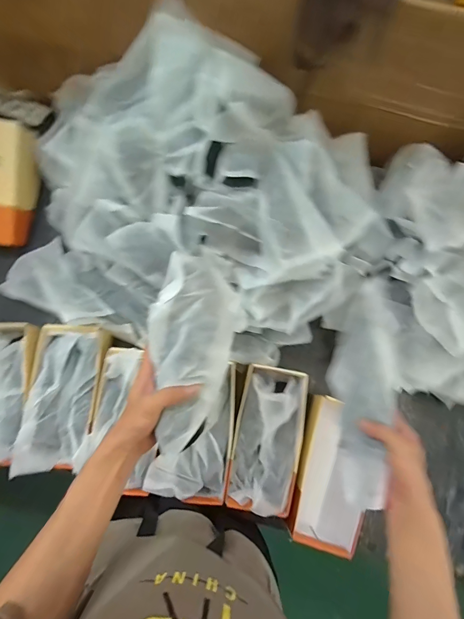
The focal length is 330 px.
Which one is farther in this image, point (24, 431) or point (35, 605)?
point (24, 431)

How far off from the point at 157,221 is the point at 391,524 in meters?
0.588

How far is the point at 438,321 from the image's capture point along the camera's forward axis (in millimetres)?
626

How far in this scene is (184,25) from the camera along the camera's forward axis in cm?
56.4

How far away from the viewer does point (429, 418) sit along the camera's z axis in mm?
781

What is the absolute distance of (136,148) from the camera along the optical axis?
1.955 feet

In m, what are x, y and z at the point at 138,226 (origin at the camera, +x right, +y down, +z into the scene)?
(-0.177, -0.157, 0.620)

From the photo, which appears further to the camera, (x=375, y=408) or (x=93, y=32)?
(x=93, y=32)

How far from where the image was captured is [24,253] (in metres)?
0.811

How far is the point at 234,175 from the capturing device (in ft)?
1.936

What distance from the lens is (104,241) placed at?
644 mm

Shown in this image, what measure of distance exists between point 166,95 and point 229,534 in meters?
0.764

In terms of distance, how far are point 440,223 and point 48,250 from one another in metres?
0.836

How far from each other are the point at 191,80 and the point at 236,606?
749 millimetres

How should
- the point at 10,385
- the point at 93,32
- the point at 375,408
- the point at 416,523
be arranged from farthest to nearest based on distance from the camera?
the point at 93,32 → the point at 10,385 → the point at 375,408 → the point at 416,523

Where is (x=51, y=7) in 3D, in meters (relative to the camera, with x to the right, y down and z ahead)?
(-0.483, -0.809, 0.881)

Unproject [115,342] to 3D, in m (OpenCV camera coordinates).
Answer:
(-0.280, 0.080, 0.789)

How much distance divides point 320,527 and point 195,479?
0.304 m

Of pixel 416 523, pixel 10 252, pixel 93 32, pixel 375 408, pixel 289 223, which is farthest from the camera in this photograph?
pixel 93 32

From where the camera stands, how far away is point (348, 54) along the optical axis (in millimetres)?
600

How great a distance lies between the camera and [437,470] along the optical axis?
758 mm

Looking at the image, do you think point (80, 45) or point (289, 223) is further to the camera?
point (80, 45)

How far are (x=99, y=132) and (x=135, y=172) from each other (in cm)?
10.0
